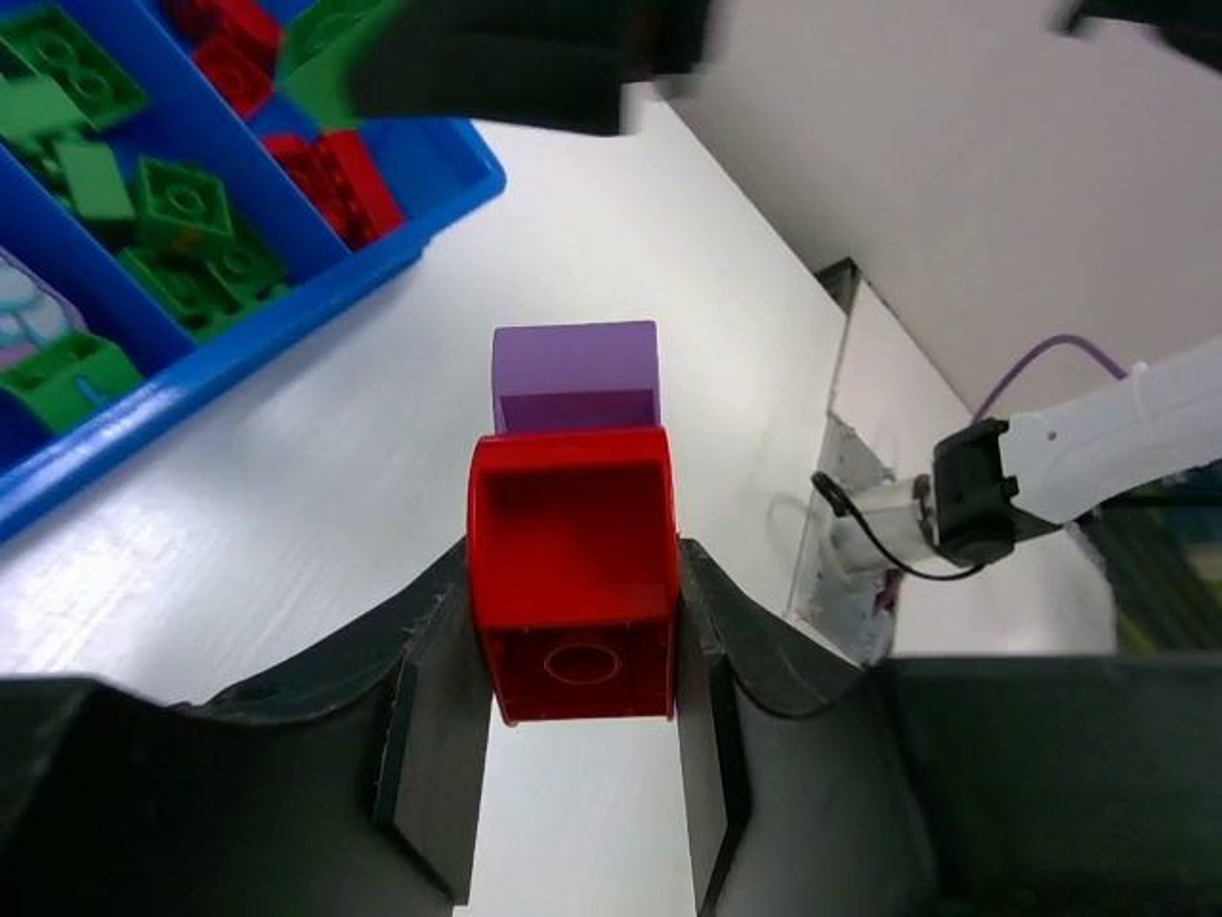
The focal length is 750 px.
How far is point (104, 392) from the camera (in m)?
0.247
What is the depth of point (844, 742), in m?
0.043
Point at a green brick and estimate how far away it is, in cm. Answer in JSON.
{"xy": [79, 373], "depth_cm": 24.0}
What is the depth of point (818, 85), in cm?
64.9
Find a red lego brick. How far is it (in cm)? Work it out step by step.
Pixel: (569, 511)
Edges: (471, 580), (677, 570)
Span in the image = sqrt((677 - 471)^2 + (580 - 570)^2) = 206 px
True span ≈ 3.3 cm
Distance from the camera = focal length * true span / span in the image = 750 * 3.3 / 206 = 12.0 cm
